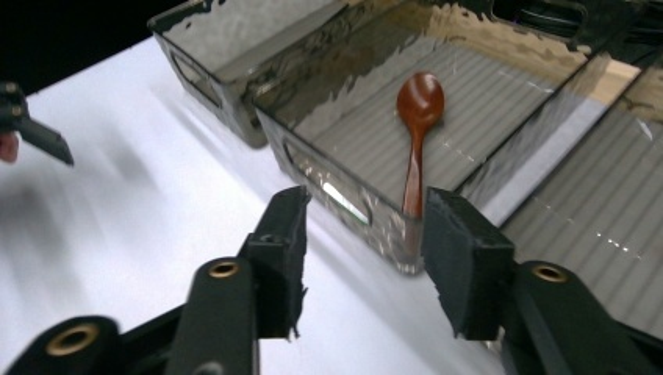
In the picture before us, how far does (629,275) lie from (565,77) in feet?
0.629

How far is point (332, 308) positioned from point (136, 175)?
0.227 meters

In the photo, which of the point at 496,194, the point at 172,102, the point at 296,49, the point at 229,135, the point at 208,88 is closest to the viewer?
the point at 496,194

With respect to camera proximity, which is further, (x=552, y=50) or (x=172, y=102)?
(x=172, y=102)

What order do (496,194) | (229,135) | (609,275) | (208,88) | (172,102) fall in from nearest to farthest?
(609,275) < (496,194) < (208,88) < (229,135) < (172,102)

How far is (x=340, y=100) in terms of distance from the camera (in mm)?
309

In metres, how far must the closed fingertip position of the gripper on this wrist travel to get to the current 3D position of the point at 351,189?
0.085

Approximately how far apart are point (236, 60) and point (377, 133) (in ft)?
0.704

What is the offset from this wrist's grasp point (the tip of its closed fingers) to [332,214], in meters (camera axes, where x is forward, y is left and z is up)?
(0.149, 0.007, -0.012)

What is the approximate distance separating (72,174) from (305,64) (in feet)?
0.852

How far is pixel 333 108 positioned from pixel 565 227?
0.202 m

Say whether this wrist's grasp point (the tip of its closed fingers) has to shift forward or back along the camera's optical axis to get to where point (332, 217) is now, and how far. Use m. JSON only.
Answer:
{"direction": "forward", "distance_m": 0.147}

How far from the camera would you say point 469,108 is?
30.8 centimetres

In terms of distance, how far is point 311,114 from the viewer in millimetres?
293

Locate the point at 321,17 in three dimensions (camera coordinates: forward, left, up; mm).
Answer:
(438, 12, 222)

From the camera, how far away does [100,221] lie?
0.292 metres

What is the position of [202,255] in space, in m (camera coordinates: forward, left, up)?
(0.257, 0.097, -0.051)

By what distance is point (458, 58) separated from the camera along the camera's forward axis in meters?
0.353

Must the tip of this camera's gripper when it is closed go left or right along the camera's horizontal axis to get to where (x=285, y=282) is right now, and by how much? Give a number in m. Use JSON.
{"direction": "left", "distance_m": 0.018}

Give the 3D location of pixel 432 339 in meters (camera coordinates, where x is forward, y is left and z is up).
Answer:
(0.200, -0.060, -0.090)

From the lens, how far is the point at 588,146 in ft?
0.860

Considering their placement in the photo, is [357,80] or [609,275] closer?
[609,275]

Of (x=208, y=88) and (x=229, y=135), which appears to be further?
(x=229, y=135)

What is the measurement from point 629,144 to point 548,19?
0.131 meters

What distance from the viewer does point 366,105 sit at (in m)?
0.329

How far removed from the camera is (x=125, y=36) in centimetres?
49.5

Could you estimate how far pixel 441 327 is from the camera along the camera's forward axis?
0.203 m
